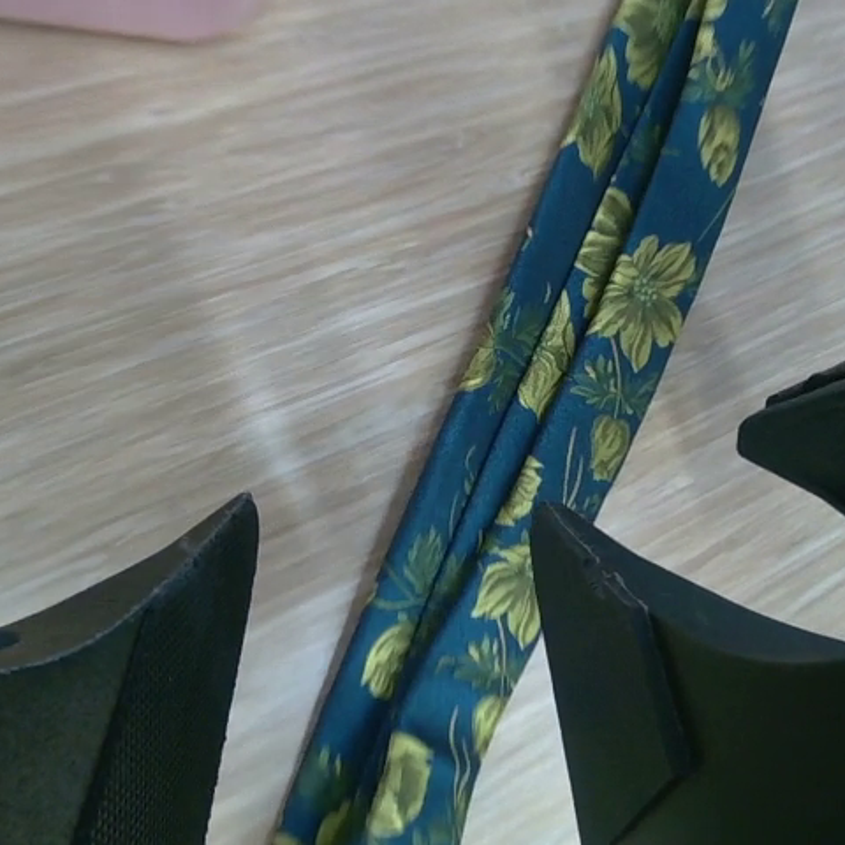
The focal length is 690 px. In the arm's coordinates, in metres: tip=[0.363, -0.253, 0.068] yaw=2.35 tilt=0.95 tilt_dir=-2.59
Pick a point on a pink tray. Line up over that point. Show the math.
Pink tray: at (178, 27)
Where the gripper would land: (345, 496)
Gap right in the picture ≈ -0.047 m
Gap up in the picture ≈ 0.122 m
Picture right, in the arm's axes = (cos(yaw), sin(yaw)) = (cos(2.35), sin(2.35)) = (-0.703, 0.711)
Picture up, in the arm's axes = (-sin(yaw), cos(yaw)) = (-0.711, -0.703)
Move = gap right × picture right + gap up × picture up = -0.047 × (-0.703, 0.711) + 0.122 × (-0.711, -0.703) = (-0.054, -0.119) m
Target = tip + move = (0.363, -0.253) + (-0.054, -0.119) = (0.309, -0.372) m
Length of the move = √((-0.054)² + (-0.119)²) = 0.131 m
Already lined up (within 0.02 m)? 0.131 ≥ 0.02, so no
